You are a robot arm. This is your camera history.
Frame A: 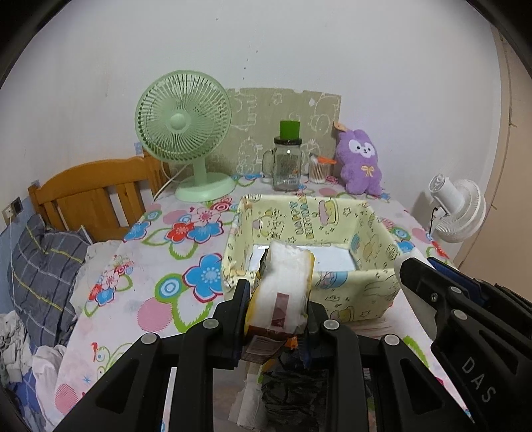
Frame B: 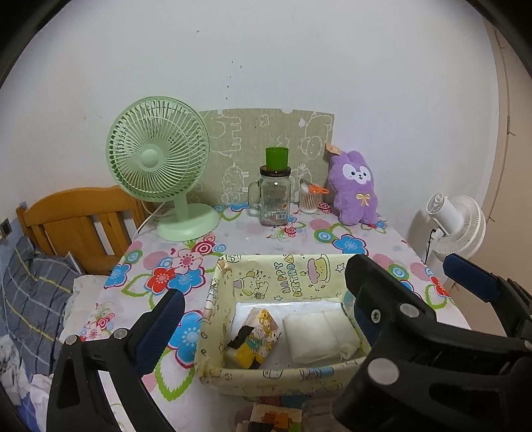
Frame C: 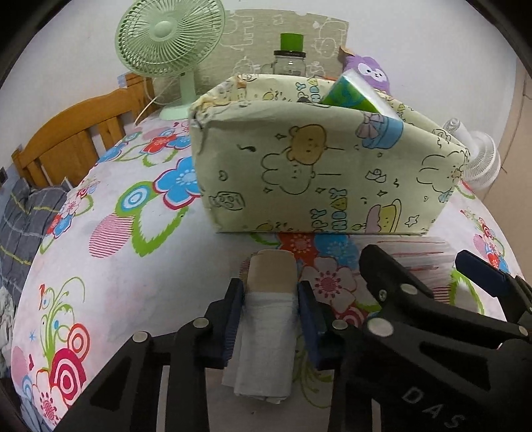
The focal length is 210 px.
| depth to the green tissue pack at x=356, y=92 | 9.3 cm |
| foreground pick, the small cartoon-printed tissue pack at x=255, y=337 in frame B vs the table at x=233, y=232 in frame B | the small cartoon-printed tissue pack |
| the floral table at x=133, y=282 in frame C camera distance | 12.6 cm |
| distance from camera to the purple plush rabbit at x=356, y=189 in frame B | 49.7 cm |
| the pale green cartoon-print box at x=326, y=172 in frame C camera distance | 10.9 cm |
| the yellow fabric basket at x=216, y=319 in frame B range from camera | 19.6 cm |
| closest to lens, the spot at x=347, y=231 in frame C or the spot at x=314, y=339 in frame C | the spot at x=314, y=339 in frame C |
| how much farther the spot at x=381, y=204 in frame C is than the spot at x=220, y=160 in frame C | 2.9 cm |
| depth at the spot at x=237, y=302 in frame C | 10.2 cm |
